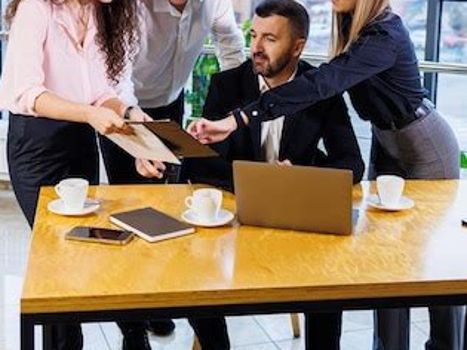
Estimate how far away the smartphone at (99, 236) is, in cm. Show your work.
Edge pixels: (67, 233), (133, 238)
Actual size across the view ~ 15.0 cm
Size in pixels = sqrt((133 - 67)**2 + (238 - 233)**2) = 66 px
Focal length ~ 870 px
Depth = focal length * actual size / size in pixels = 870 * 15.0 / 66 = 197.7 cm
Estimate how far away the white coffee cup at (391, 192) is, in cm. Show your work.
Edge pixels: (390, 175), (390, 209)
Actual size across the view ~ 8.8 cm
Size in pixels = 209 - 175 = 34 px
Depth = focal length * actual size / size in pixels = 870 * 8.8 / 34 = 225.2 cm
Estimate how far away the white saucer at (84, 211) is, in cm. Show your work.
Edge pixels: (47, 208), (100, 206)
Actual size across the view ~ 13.1 cm
Size in pixels = sqrt((100 - 47)**2 + (208 - 206)**2) = 53 px
Depth = focal length * actual size / size in pixels = 870 * 13.1 / 53 = 215.0 cm
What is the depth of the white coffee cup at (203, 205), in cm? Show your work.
Edge pixels: (185, 203), (222, 203)
Actual size across the view ~ 8.7 cm
Size in pixels = 222 - 185 = 37 px
Depth = focal length * actual size / size in pixels = 870 * 8.7 / 37 = 204.6 cm
